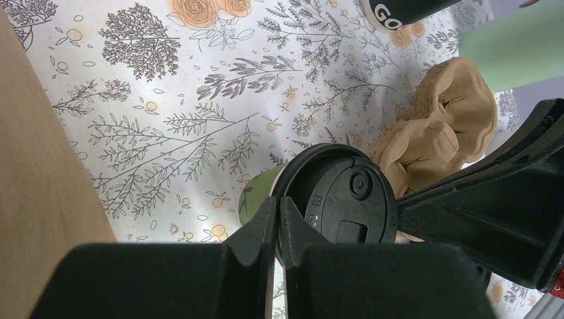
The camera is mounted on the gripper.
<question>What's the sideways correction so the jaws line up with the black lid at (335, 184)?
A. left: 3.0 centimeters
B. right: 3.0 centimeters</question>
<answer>B</answer>
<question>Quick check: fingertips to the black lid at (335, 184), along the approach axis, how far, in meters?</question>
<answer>0.009 meters</answer>
